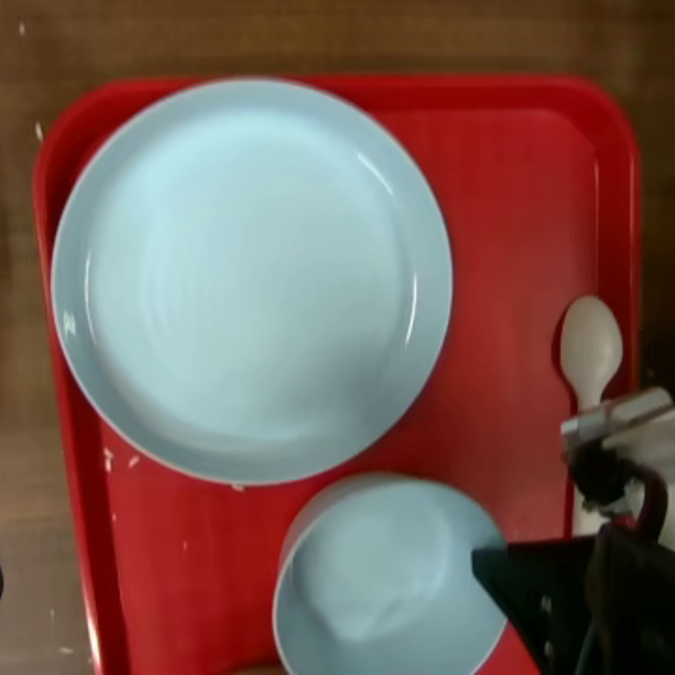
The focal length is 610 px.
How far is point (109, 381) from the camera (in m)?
0.280
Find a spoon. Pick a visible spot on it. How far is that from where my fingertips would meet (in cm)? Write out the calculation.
Where the fingertips would meet: pixel (292, 554), depth ≈ 9.5 cm
Spoon: pixel (593, 347), depth ≈ 33.3 cm
Forward = object depth − fingertip depth = 33.3 − 9.5 = 23.8 cm
Right of the fingertips ≈ 16.3 cm
Down from the fingertips ≈ -2.9 cm
Total distance = √(forward² + right² + down²) = √(23.8² + 16.3² + (-2.9)²) = 29.0 cm
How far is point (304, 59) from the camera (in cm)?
29.4
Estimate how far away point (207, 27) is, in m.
0.283
